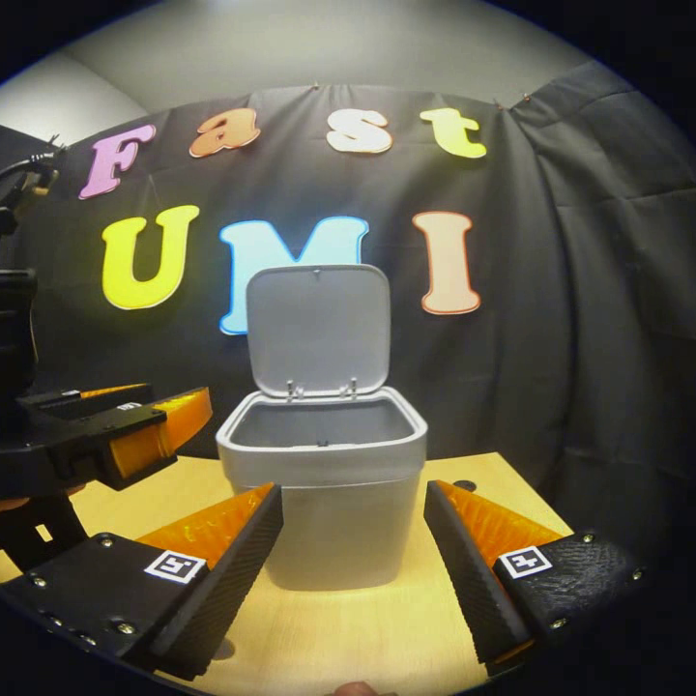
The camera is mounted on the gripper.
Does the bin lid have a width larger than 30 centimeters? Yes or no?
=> no
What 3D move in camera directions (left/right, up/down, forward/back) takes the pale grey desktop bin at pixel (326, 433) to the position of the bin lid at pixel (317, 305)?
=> 0.8 centimeters to the left, 20.5 centimeters up, 2.8 centimeters back
